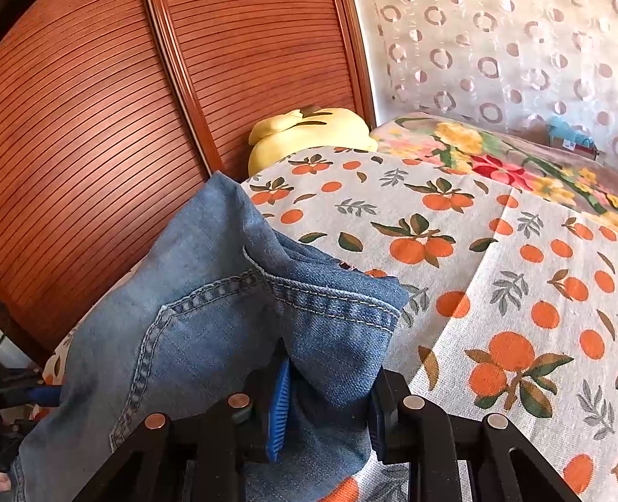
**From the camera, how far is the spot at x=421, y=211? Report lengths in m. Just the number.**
0.218

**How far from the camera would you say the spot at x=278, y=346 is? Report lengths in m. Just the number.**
0.106

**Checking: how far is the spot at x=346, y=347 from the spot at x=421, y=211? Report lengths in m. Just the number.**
0.162

